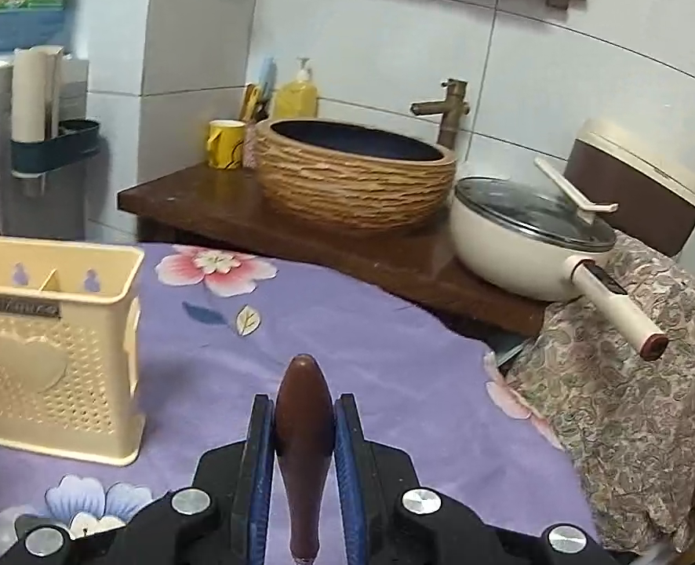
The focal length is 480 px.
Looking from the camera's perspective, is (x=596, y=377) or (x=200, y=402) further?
(x=596, y=377)

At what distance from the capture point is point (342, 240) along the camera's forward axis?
0.795m

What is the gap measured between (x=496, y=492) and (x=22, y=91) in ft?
2.890

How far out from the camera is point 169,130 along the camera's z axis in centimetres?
94.6

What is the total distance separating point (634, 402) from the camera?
65.5 centimetres

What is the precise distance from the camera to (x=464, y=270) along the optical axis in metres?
0.774

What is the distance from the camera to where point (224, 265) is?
0.630 m

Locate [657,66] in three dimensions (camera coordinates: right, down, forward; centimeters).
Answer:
(71.5, -48.1, 84.8)

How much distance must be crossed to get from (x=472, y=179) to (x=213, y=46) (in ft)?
2.147

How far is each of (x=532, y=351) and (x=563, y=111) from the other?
0.589 metres

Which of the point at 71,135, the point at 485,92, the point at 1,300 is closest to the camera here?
the point at 1,300

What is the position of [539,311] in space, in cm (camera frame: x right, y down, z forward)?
(29.4, 4.3, 69.9)

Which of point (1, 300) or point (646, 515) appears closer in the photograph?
point (1, 300)

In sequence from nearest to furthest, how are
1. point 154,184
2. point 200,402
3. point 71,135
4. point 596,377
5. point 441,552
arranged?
1. point 441,552
2. point 200,402
3. point 596,377
4. point 71,135
5. point 154,184

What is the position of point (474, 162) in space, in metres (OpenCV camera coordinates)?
(0.300, -0.278, 1.077)

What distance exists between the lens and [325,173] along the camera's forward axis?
74.0 centimetres

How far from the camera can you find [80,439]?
1.013 ft

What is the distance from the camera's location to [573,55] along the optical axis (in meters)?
0.909

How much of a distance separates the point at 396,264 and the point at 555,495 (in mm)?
448

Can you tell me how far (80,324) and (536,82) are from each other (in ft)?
3.388

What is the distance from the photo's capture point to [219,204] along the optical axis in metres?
0.863

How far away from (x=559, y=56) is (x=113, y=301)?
1.041 m

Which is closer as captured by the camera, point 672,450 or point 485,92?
point 672,450
